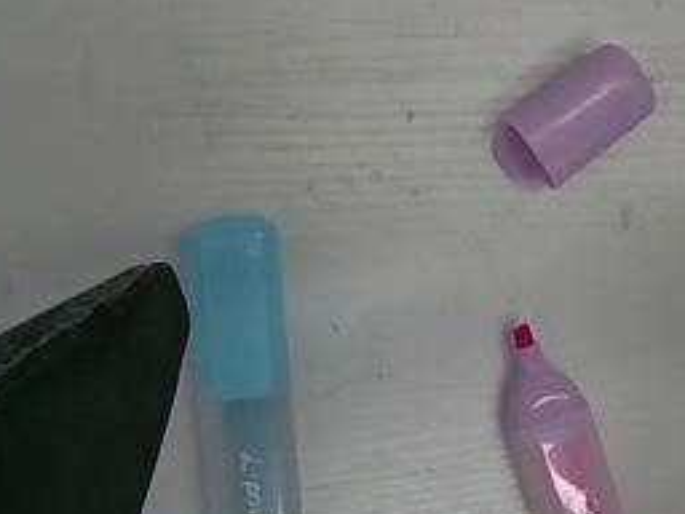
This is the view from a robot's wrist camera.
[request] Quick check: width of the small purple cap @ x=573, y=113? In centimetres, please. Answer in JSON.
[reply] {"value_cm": 2.5}
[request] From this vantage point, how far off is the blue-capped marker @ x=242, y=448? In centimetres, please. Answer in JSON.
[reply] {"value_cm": 26.8}
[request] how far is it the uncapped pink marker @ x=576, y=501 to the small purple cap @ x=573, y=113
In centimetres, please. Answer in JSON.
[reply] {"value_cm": 10.6}
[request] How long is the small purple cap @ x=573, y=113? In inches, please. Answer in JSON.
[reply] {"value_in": 1.9}
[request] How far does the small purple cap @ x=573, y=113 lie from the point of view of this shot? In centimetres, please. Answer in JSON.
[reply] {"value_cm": 28.6}
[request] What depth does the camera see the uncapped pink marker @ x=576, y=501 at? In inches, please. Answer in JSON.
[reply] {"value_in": 11.3}
